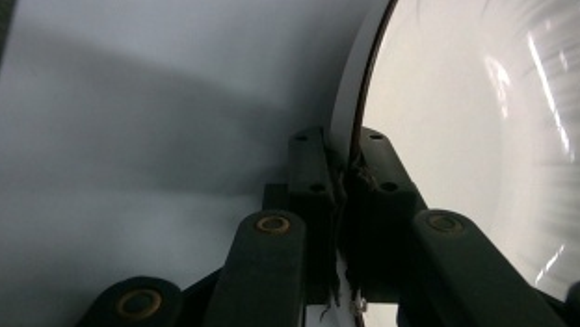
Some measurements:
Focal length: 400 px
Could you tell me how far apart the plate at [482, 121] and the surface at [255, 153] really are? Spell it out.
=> Five inches
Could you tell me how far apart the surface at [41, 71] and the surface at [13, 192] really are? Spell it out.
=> One inch
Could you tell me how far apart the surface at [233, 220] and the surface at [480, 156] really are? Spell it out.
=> Five inches
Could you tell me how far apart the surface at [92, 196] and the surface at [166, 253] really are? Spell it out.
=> One inch
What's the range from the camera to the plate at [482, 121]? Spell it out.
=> Seven inches
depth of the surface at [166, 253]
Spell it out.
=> Four inches
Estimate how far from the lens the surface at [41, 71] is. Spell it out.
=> Three inches
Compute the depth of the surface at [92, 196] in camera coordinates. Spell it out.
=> Four inches
